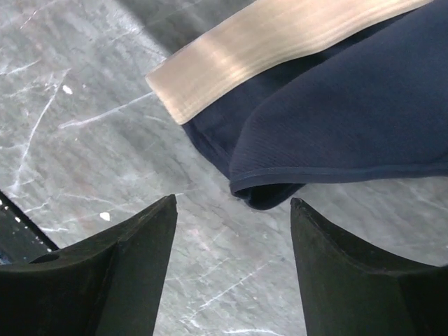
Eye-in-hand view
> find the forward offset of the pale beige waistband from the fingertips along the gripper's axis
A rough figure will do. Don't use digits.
Three inches
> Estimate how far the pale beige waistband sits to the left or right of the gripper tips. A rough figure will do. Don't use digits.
Right one inch
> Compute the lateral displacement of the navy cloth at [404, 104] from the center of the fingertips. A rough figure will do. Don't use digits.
Right three inches
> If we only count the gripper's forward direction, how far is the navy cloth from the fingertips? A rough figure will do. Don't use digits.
One inch
